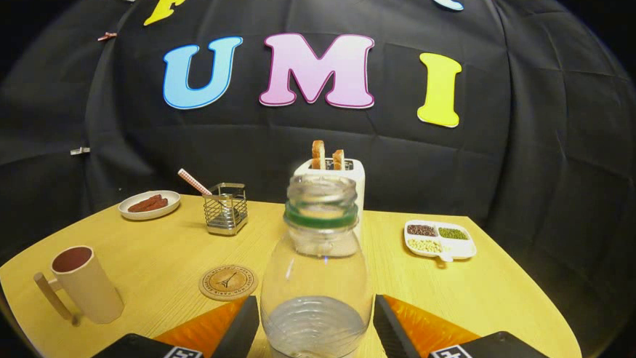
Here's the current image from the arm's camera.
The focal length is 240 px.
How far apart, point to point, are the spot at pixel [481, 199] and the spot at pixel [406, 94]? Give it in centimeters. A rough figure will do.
49 cm
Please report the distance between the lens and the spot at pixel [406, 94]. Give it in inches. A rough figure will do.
26 in
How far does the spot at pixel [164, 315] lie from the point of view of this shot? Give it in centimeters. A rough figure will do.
20 cm
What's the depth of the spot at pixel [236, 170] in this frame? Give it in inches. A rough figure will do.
29 in
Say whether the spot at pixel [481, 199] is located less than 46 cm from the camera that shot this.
Nope
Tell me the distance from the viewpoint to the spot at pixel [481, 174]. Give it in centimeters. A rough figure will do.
69 cm
